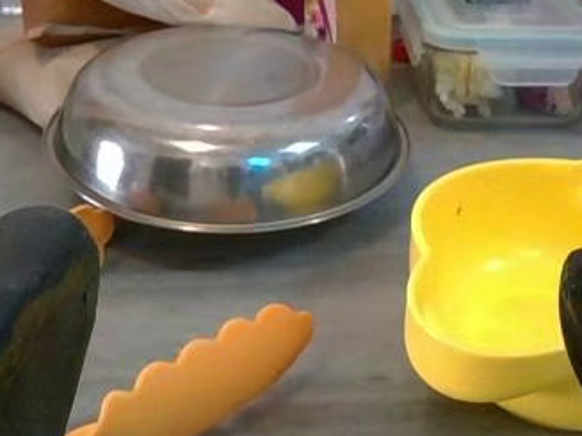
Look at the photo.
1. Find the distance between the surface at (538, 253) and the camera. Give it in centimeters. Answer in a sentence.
From where the picture was taken, the surface at (538, 253) is about 28 centimeters away.
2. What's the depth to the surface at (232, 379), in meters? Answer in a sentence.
The surface at (232, 379) appears at a camera distance of 0.22 meters.
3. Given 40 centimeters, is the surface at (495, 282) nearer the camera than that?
Yes.
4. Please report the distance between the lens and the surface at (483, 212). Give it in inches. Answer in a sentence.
The camera is separated from the surface at (483, 212) by 11 inches.
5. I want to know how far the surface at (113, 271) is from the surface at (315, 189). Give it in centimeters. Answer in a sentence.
The actual distance between the surface at (113, 271) and the surface at (315, 189) is close to 9 centimeters.
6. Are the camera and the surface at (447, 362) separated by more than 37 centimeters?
No.
